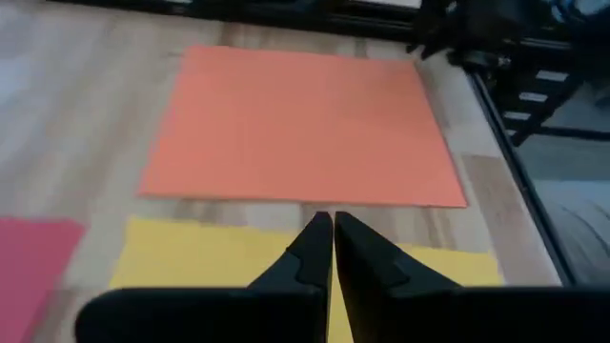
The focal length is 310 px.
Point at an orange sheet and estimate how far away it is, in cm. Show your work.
Location: (299, 127)
Edge pixels: (164, 120), (439, 130)
Apparent size = sqrt((439 - 164)^2 + (130 - 120)^2) = 275 px
Real size ≈ 30.5 cm
Depth = focal length * real size / apparent size = 310 * 30.5 / 275 = 34.4 cm
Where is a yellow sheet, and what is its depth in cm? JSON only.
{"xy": [178, 252], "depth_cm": 24.2}
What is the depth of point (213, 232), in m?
0.255
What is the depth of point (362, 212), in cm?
28.3
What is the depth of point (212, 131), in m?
0.320
